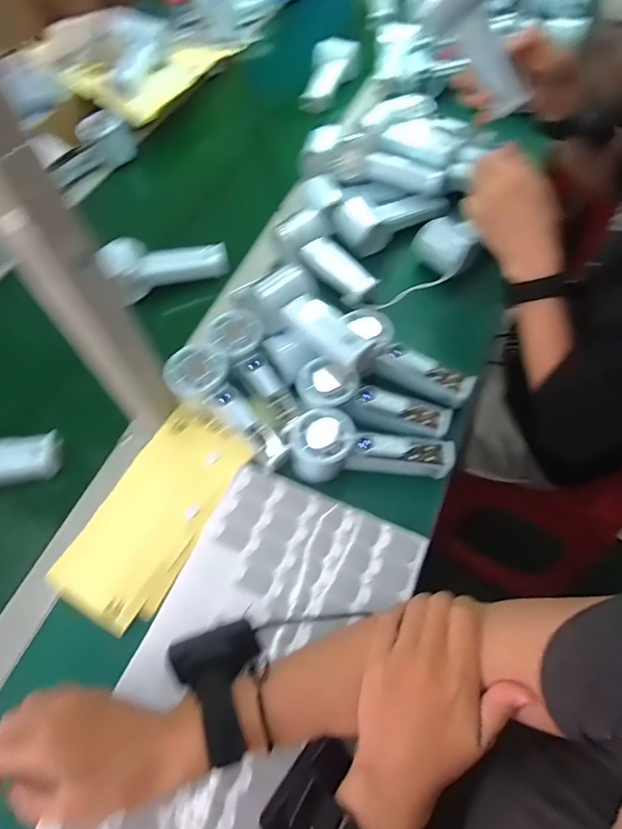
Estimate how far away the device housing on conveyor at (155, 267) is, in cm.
60.7
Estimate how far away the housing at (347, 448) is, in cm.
46.5
